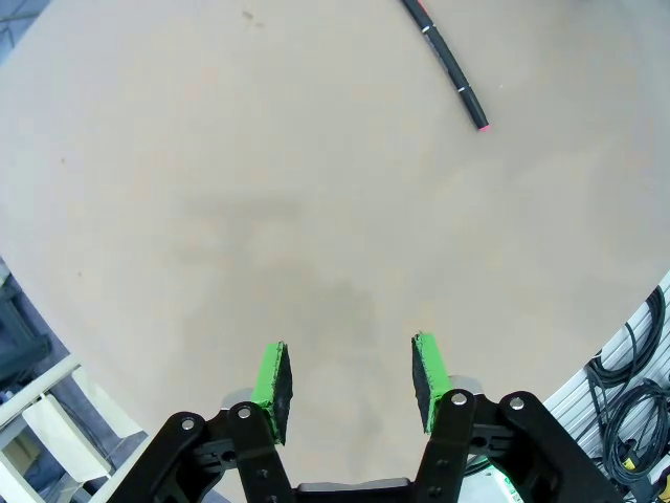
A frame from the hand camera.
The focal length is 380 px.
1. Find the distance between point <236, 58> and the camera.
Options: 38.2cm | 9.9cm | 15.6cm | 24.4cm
24.4cm
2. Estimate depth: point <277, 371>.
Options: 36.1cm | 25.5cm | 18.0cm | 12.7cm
12.7cm
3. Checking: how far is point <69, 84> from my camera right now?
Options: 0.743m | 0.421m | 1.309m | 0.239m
0.239m
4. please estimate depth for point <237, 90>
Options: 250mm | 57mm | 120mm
250mm
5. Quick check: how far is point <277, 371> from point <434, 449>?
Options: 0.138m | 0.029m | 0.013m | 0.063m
0.063m
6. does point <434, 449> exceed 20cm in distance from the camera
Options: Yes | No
No
